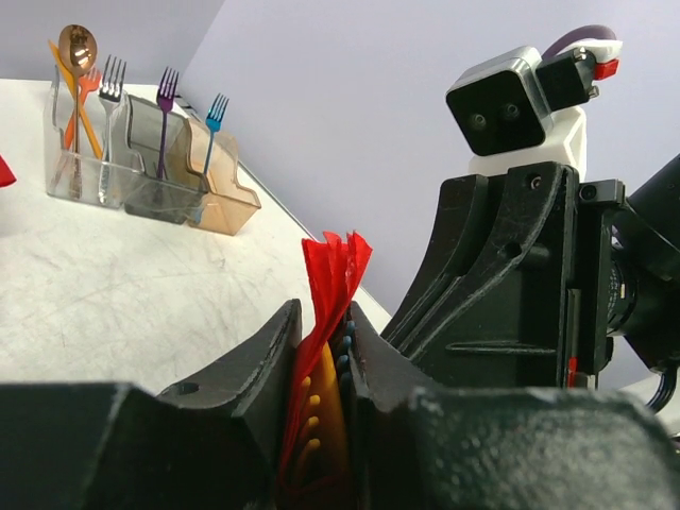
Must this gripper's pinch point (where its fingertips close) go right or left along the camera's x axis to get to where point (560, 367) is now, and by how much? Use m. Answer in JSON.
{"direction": "right", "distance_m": 0.093}

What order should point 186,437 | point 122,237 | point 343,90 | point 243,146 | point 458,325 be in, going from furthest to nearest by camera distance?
point 243,146
point 343,90
point 122,237
point 458,325
point 186,437

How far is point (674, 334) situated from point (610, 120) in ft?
1.557

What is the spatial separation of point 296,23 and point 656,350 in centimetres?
68.7

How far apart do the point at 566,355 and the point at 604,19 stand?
23.45 inches

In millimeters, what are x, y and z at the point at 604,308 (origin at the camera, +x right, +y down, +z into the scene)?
(110, 20, 171)

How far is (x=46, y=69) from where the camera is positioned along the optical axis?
21.62 inches

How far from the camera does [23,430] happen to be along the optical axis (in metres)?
0.031

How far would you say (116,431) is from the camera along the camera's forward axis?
0.102 feet

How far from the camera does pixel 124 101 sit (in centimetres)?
52.3

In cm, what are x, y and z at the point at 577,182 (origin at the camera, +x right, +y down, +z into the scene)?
(10.1, -3.3, 17.5)

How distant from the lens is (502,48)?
609mm

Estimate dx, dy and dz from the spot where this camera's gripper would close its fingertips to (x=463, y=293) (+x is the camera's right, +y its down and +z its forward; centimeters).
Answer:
(5.3, -0.4, 0.8)

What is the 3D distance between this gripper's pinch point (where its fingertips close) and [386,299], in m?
0.671

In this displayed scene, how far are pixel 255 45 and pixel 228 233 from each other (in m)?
0.369

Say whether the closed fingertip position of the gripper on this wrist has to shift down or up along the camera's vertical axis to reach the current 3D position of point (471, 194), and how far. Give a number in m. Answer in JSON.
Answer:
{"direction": "up", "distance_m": 0.047}

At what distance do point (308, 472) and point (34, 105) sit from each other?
597 mm

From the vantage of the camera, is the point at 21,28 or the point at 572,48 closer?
the point at 572,48

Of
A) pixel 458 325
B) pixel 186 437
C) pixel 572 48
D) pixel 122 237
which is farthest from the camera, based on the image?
pixel 122 237

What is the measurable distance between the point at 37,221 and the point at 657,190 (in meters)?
0.500

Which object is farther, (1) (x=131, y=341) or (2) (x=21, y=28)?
(2) (x=21, y=28)

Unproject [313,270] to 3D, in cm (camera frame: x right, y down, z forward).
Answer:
(-0.6, 0.3, 10.6)

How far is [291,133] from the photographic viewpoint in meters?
0.764

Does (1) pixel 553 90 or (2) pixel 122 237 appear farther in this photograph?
(2) pixel 122 237

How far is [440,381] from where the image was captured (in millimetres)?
150

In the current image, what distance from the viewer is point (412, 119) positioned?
0.686 metres

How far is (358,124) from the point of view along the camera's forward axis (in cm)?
71.8
